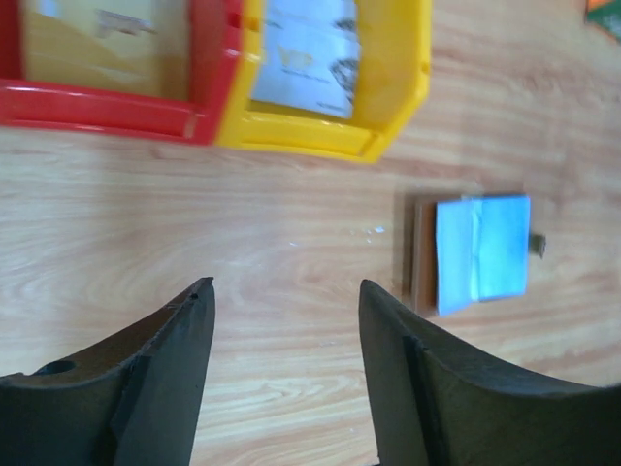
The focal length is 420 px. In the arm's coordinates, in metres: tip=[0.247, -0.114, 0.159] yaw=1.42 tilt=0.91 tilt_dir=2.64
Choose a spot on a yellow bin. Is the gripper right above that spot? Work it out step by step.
Yellow bin: at (260, 126)
Going straight down, the gripper lands at: (197, 249)
Offset right in the picture ≈ 0.028 m
Offset up in the picture ≈ 0.077 m
Picture right, in the arm's axes = (cos(yaw), sin(yaw)) = (cos(1.42), sin(1.42)) = (0.150, 0.989)
Picture up, in the arm's axes = (-sin(yaw), cos(yaw)) = (-0.989, 0.150)
Move = offset right * picture right + offset up * picture up = 0.028 * (0.150, 0.989) + 0.077 * (-0.989, 0.150) = (-0.072, 0.039) m
Target = tip + move = (0.247, -0.114) + (-0.072, 0.039) = (0.175, -0.075) m
Length of the move = sqrt((-0.072)^2 + 0.039^2) = 0.082 m
Lined up (within 0.02 m)? 0.082 >= 0.02, so no
